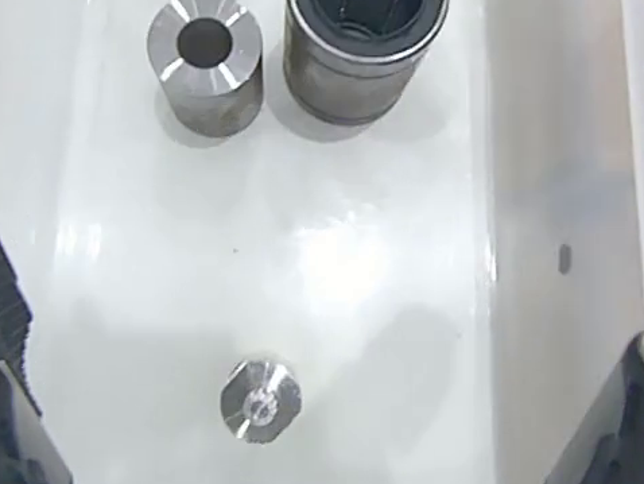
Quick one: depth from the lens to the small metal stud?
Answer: It's 196 millimeters away.
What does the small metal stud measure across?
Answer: It measures about 25 millimeters.
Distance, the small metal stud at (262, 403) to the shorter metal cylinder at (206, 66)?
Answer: Straight line: 113 millimeters.
